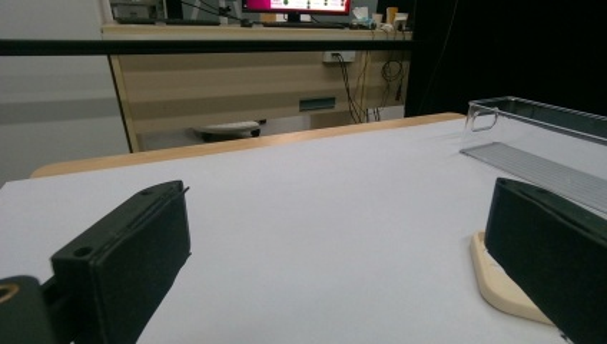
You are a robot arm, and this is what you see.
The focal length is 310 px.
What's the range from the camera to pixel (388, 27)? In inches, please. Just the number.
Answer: 65.6
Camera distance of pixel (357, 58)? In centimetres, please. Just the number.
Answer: 159.2
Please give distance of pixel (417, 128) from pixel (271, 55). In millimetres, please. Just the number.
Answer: 1045
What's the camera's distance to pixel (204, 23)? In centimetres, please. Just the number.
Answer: 146.6
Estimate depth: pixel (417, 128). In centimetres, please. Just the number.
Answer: 55.6
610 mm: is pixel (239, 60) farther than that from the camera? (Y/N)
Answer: Y.
